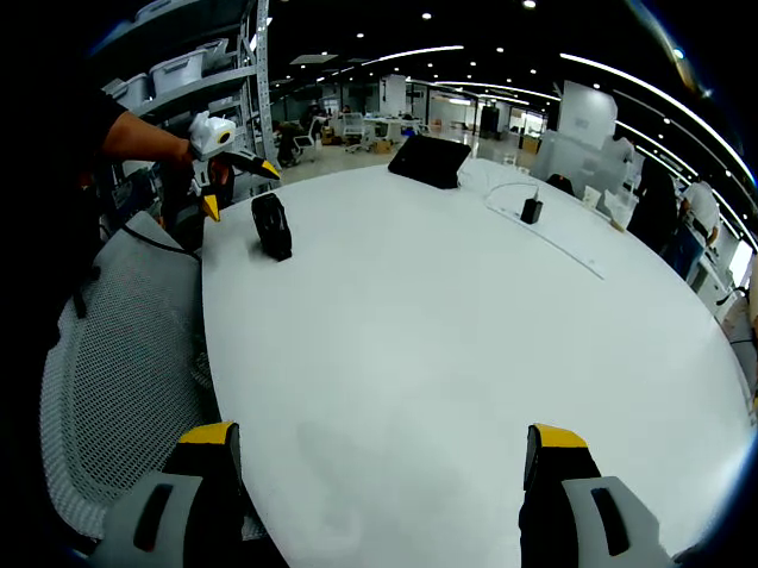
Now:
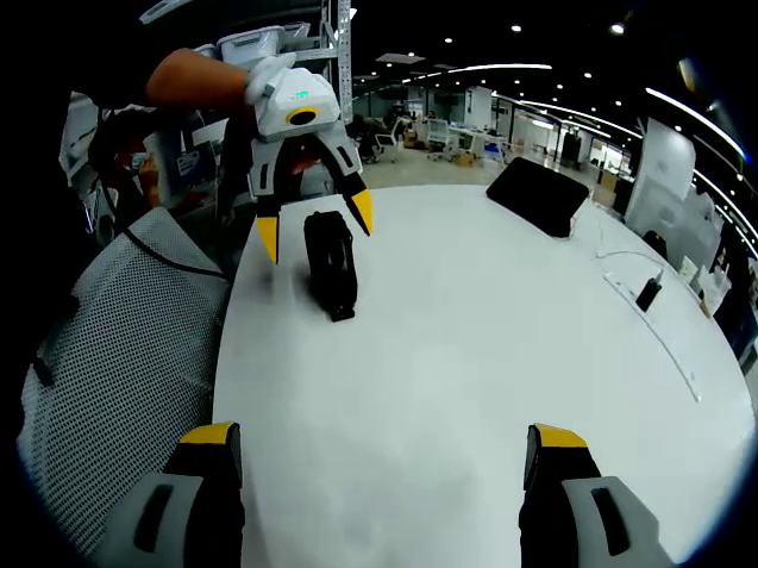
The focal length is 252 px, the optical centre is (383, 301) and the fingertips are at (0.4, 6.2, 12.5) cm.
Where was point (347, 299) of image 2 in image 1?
[286, 247]
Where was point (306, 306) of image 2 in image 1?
[257, 258]
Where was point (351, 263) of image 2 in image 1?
[286, 224]
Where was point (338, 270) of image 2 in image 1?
[278, 230]
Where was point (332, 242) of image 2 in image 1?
[273, 210]
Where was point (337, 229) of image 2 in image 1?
[273, 202]
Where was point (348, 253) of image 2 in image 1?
[282, 216]
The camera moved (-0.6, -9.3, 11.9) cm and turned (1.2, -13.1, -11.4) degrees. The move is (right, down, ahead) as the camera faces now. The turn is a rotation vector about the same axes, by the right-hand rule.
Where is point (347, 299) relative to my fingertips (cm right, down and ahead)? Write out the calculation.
Match in image 1: (286, 247)
Lens distortion: too large to triangulate
Estimated depth ≈ 25.7 cm
Right of the camera = (x − centre x) × depth ÷ focal length = (347 − 383) × 25.7 ÷ 252 = -3.7 cm
Down from the camera = (y − centre y) × depth ÷ focal length = (299 − 301) × 25.7 ÷ 252 = -0.2 cm
From the fingertips = (right, down, depth) − fingertips = (-3.7, -0.2, 25.7) − (0.4, 6.2, 12.5) = (-4.1, -6.4, 13.2) cm
Between the fingers? no
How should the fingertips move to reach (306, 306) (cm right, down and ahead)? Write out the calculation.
Match in image 1: (257, 258)
Lens distortion: too large to triangulate
Estimated depth ≈ 27.3 cm
Right of the camera ≈ -8.6 cm
Down from the camera ≈ 0.6 cm
From the fingertips = (right, down, depth) − fingertips = (-8.6, 0.6, 27.3) − (0.4, 6.2, 12.5) = (-9.0, -5.6, 14.8) cm
Between the fingers? no
